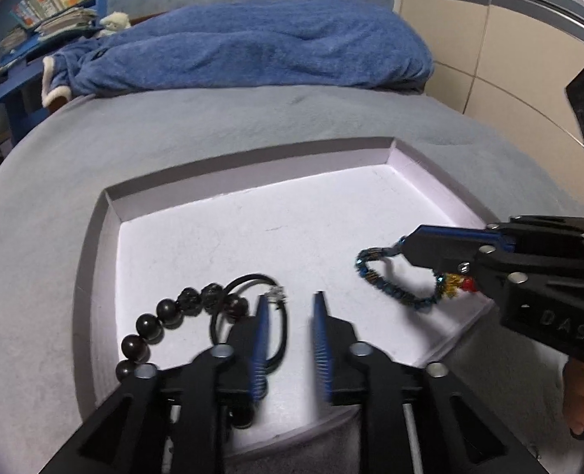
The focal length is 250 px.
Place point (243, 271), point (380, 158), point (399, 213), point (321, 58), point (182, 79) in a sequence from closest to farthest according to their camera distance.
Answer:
point (243, 271) < point (399, 213) < point (380, 158) < point (182, 79) < point (321, 58)

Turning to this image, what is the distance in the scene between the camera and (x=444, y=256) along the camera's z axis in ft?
0.34

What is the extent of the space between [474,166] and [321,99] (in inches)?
13.52

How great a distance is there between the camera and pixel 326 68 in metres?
0.68

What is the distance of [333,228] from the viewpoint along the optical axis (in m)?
0.19

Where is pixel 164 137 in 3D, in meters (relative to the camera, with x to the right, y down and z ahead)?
(-0.182, -0.142, 0.308)

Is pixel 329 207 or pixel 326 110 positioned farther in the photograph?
pixel 326 110

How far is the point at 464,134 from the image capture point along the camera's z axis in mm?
483

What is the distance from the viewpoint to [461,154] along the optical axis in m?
0.37

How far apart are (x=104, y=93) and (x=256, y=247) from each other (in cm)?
78.0

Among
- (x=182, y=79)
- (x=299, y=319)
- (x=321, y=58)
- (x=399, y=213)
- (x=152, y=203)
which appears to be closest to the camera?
(x=299, y=319)

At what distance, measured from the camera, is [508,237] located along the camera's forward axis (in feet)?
0.32

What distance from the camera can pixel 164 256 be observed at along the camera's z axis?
0.16 metres

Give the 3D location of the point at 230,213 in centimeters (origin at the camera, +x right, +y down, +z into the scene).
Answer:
(-4.8, -1.8, 19.4)

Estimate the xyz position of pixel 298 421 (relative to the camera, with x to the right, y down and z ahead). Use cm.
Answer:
(0.3, 8.7, 9.7)

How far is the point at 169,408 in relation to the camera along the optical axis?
0.06m

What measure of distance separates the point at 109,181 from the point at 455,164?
0.48 m

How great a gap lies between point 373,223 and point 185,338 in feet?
0.53

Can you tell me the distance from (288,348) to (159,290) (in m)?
0.09

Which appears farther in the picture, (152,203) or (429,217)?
(429,217)

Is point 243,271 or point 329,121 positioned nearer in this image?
point 243,271

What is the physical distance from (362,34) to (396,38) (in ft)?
0.41

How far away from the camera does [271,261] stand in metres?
0.17
